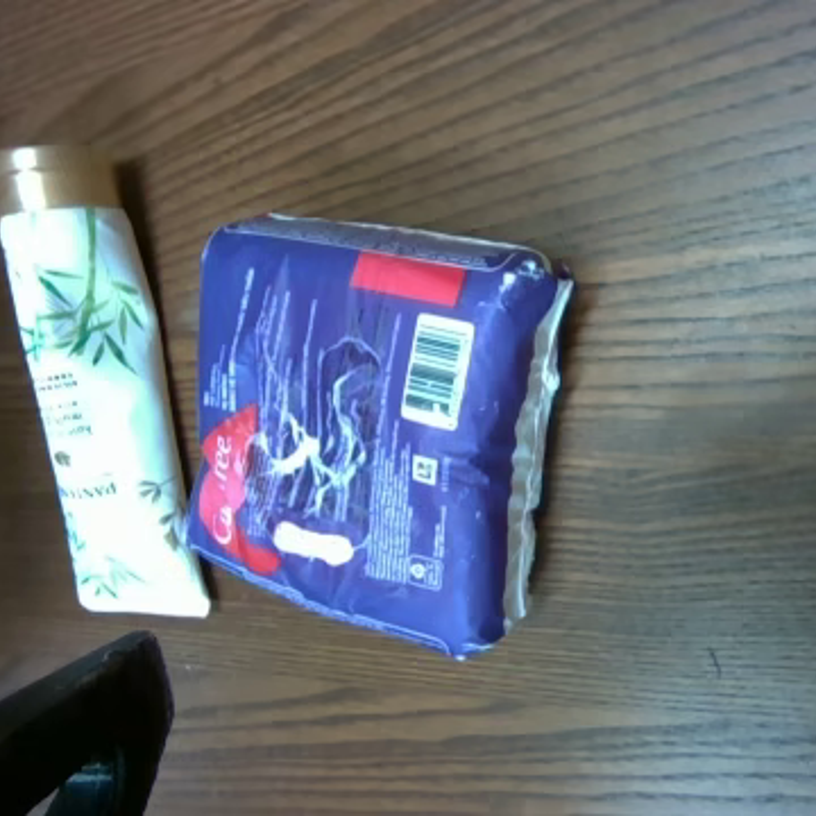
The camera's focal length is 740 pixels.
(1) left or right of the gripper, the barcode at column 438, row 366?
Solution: left
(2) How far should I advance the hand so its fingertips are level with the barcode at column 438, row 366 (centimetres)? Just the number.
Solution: 13.6
